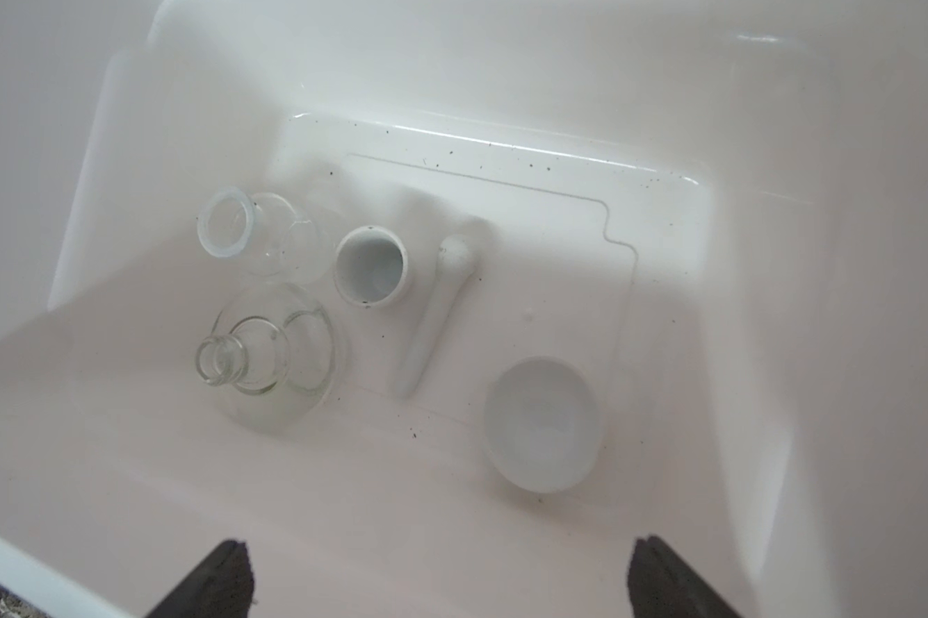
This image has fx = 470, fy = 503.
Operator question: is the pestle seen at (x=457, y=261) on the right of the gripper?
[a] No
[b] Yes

b

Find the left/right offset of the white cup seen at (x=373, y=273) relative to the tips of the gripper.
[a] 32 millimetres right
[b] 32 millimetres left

b

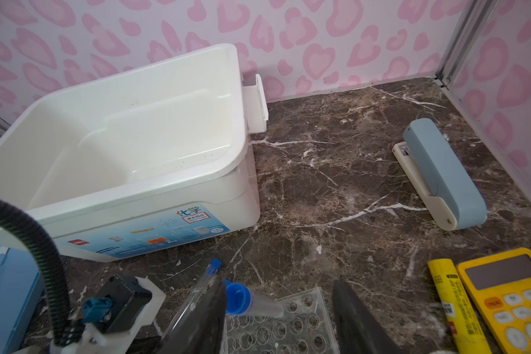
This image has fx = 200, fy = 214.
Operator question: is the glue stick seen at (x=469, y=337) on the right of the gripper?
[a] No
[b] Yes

b

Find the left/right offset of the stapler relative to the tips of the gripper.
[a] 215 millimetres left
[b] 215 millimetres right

b

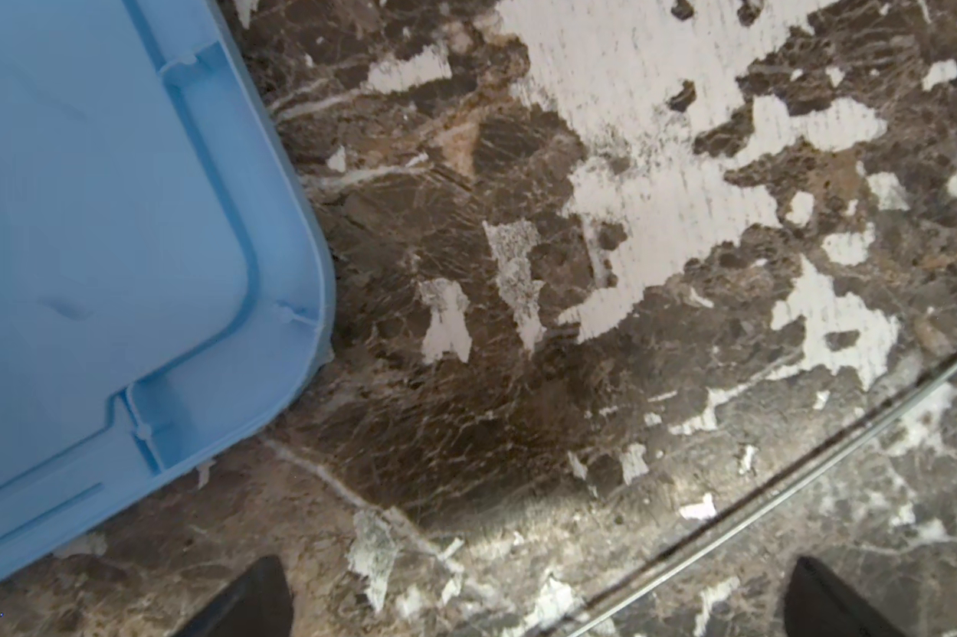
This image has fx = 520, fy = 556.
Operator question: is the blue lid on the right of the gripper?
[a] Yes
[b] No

b

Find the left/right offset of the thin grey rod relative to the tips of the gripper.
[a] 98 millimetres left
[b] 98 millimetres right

b

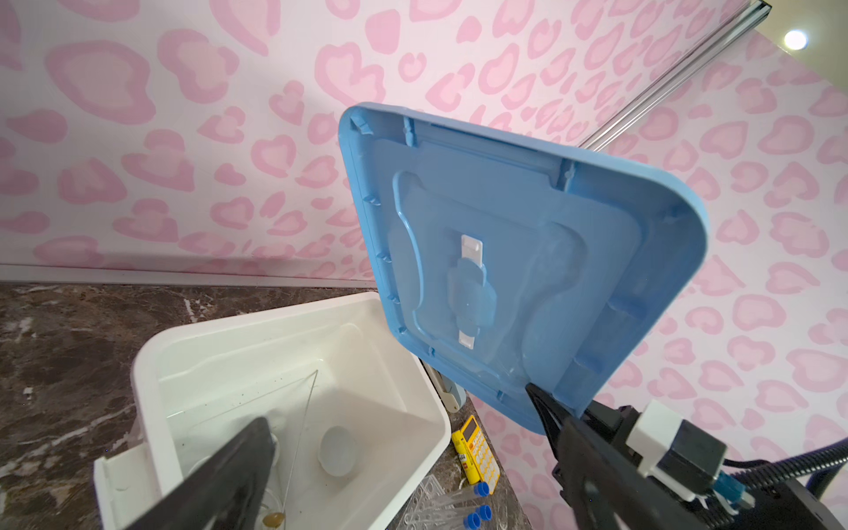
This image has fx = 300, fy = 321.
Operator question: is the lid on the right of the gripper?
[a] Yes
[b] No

a

